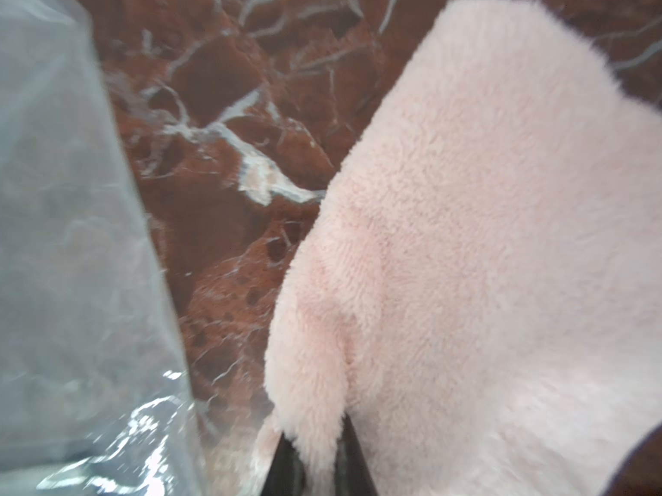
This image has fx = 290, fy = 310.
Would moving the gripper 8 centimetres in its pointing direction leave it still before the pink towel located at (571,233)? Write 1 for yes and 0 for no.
0

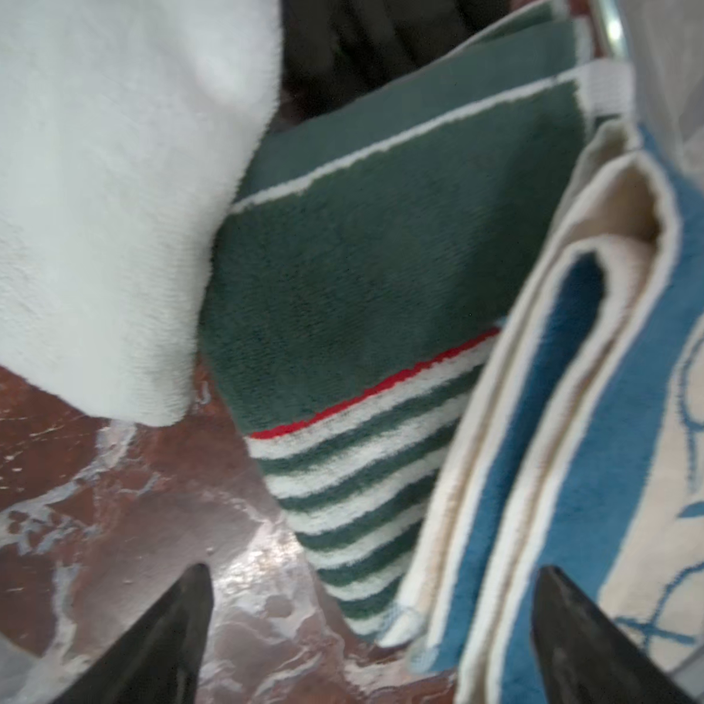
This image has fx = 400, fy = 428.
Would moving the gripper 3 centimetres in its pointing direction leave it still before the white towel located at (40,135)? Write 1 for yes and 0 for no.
1

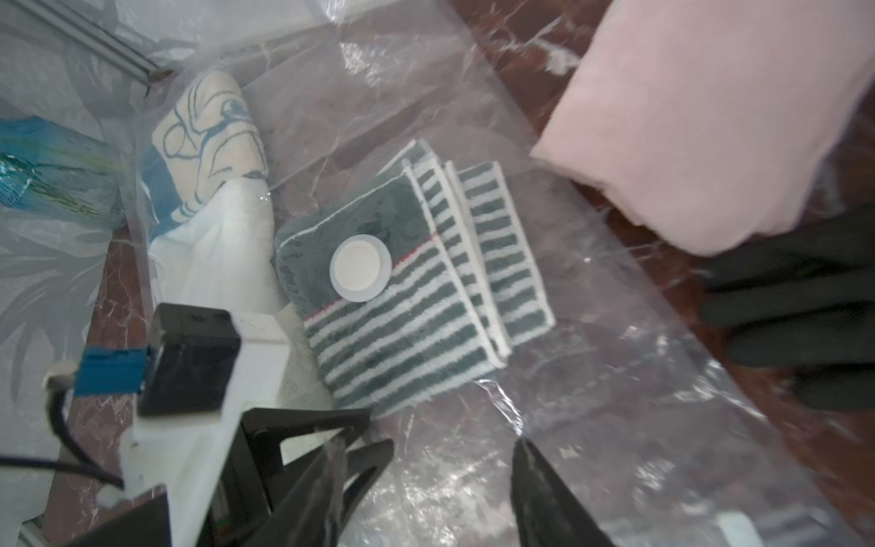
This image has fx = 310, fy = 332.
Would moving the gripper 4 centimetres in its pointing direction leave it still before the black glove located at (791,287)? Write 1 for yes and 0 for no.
1

